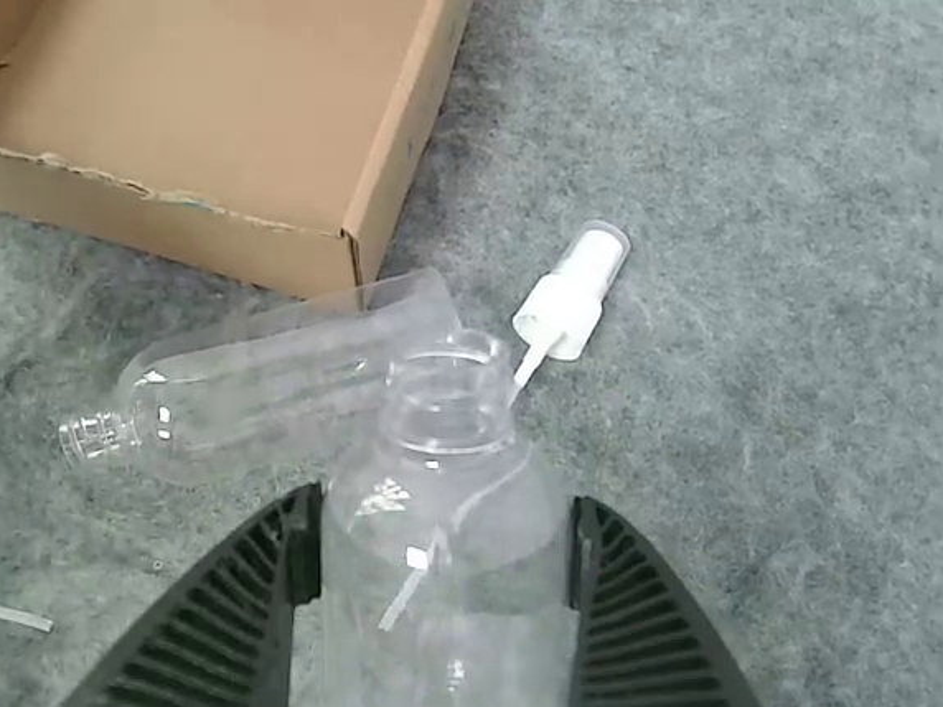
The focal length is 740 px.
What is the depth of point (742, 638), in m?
0.22
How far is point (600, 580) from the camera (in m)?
0.11
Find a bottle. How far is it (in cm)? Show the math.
Location: (444, 519)
Opposite edges: (322, 560), (566, 560)
Apparent size = 566 - 322 = 244 px
Real size: about 4.2 cm
Distance from the camera = focal length * real size / apparent size = 740 * 4.2 / 244 = 12.7 cm
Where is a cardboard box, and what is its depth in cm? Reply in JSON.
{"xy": [239, 139], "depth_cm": 26.7}
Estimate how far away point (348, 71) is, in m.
0.28
